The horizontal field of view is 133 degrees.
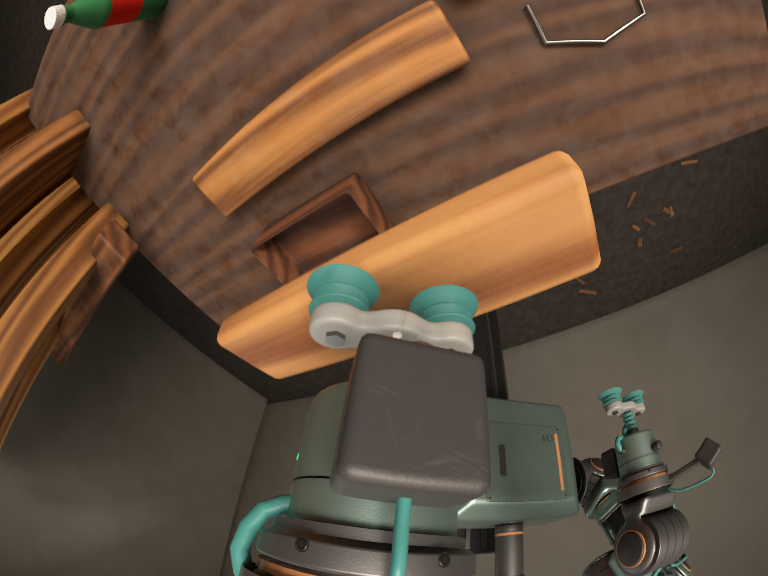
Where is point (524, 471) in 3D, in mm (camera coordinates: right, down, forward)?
(282, 368, 549)

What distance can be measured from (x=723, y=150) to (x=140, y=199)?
7.369 feet

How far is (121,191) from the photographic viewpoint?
544 mm

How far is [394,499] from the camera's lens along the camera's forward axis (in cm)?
6.1

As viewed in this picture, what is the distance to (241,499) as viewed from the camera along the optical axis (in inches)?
89.48

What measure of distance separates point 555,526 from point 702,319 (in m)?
1.395

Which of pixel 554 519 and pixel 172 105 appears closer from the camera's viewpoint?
pixel 172 105

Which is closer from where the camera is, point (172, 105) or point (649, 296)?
point (172, 105)

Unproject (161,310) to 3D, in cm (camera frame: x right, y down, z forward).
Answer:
(-172.9, 17.5, 215.7)

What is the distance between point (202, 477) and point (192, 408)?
0.569 m

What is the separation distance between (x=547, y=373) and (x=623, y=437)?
64.42 inches

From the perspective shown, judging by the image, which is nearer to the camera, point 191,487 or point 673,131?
point 673,131

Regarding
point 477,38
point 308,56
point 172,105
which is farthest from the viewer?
point 172,105

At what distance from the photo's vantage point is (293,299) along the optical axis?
15.8 centimetres

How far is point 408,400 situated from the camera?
0.066 metres

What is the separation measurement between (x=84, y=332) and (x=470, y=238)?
262.0 centimetres

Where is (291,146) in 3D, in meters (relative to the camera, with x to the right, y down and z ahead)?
(-0.137, -0.209, 0.444)

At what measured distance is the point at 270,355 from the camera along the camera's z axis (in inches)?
7.72

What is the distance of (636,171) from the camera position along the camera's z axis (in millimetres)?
418

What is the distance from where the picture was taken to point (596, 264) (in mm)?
128

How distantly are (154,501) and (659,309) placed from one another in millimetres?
3568

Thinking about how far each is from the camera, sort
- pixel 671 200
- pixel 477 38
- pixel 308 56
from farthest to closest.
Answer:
pixel 671 200
pixel 308 56
pixel 477 38

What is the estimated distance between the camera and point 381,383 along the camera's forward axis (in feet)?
0.220
